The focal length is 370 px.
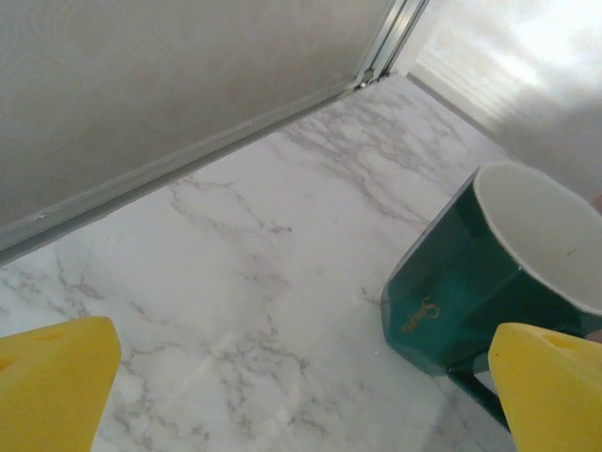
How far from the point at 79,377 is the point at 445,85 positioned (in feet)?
1.767

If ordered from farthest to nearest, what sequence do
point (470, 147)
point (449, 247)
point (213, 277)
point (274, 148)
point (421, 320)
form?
point (470, 147) → point (274, 148) → point (213, 277) → point (421, 320) → point (449, 247)

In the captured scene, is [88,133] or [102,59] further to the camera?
[88,133]

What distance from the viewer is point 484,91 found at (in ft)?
1.569

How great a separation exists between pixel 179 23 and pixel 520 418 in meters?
0.252

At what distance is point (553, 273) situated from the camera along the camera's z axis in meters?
0.190

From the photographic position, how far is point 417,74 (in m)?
0.519

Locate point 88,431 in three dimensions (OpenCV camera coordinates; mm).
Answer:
(-48, 47, 84)

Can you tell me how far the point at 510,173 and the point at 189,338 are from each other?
181 mm

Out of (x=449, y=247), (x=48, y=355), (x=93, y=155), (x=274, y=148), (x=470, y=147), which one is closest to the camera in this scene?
(x=48, y=355)

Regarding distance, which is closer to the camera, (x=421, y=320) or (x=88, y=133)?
(x=421, y=320)

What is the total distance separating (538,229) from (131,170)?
25.5 centimetres

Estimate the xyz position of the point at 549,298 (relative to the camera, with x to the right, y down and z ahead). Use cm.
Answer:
(9.3, 2.7, 13.8)

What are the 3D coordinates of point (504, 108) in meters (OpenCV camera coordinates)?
(0.261, -0.151, 0.472)

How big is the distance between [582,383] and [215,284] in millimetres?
180

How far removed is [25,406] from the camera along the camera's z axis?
0.066 meters

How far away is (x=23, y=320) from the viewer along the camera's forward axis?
0.171 meters

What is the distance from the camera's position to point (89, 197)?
0.222m

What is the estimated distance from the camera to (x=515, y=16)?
16.63 inches

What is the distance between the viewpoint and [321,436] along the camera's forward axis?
7.25 inches

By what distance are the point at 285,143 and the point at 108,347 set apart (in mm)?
251

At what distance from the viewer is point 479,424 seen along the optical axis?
0.711 feet
